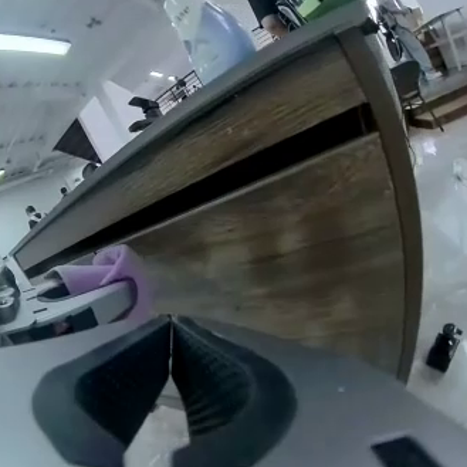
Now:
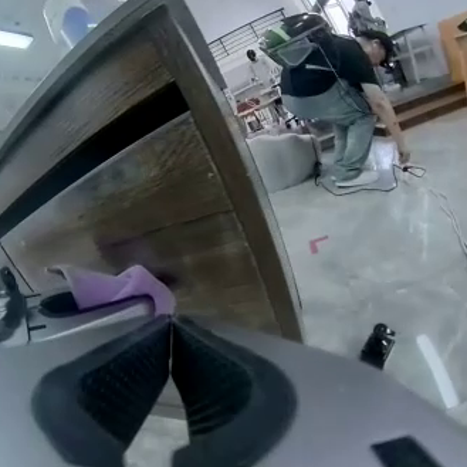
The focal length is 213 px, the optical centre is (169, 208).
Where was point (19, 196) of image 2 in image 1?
[143, 206]
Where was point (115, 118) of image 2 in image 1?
[301, 130]
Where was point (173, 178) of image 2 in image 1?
[353, 192]
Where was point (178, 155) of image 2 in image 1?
[361, 171]
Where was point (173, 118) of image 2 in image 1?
[360, 136]
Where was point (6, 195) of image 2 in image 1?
[122, 205]
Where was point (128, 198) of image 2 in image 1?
[299, 210]
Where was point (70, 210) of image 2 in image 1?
[217, 223]
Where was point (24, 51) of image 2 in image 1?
[63, 57]
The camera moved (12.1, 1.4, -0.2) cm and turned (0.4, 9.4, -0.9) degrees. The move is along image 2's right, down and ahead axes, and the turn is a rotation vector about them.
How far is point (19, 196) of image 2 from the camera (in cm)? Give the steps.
Same point in image 1: (143, 206)
Lens distortion: too large to triangulate
Depth ≈ 24.0 cm
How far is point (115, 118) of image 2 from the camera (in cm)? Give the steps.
Same point in image 1: (301, 130)
Lens distortion: too large to triangulate
Depth ≈ 16.2 cm
